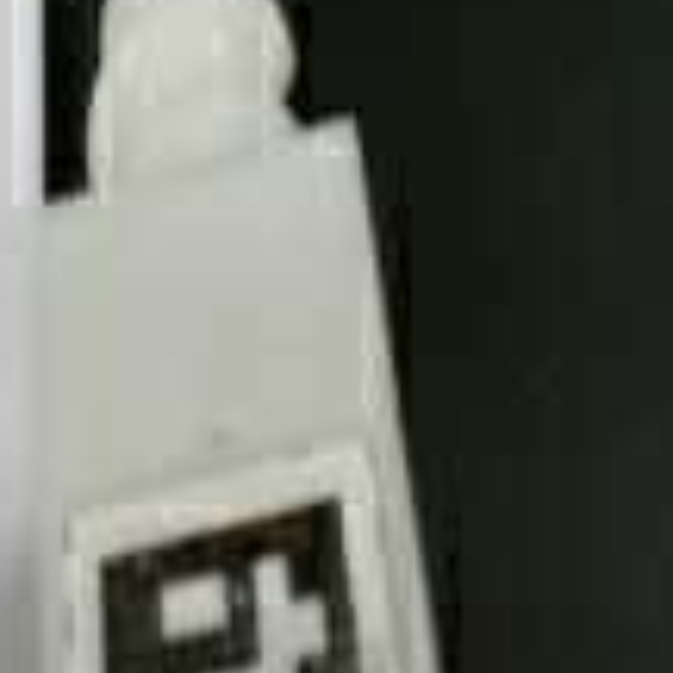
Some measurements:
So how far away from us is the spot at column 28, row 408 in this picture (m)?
0.118 metres.

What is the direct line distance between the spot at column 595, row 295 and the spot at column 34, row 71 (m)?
0.077 metres.

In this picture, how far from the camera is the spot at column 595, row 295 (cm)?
12.3 centimetres.

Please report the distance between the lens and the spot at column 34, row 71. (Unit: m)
0.136 metres.

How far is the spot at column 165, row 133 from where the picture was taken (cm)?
10.1 centimetres.

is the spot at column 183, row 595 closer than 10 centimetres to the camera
Yes.

